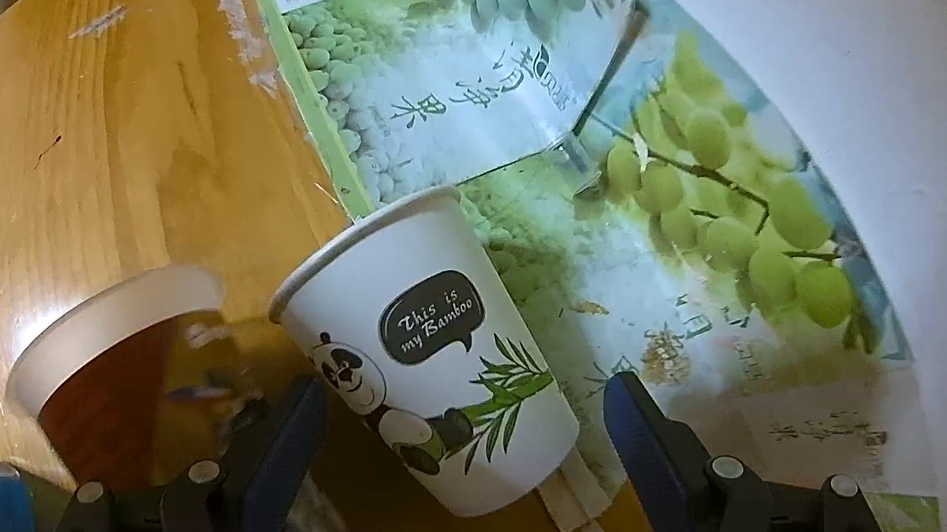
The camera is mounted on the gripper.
Do you know how wide the paper cup @ 402,313 is?
5.3cm.
